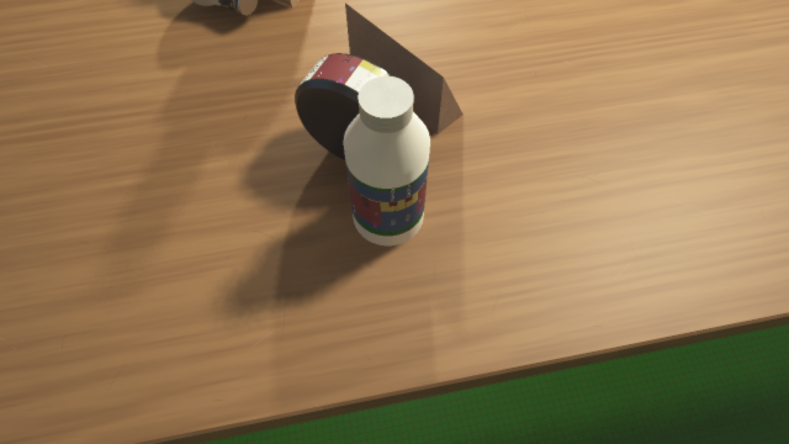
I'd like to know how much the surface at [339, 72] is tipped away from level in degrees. around 9 deg
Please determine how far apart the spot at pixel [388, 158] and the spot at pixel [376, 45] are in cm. around 15.7 cm
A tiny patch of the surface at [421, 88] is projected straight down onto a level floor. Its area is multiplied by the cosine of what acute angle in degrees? around 90 deg
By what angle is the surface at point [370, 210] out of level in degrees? around 90 deg
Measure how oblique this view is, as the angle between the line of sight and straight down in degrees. around 29 deg
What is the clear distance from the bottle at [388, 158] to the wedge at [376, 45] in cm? around 5.8 cm
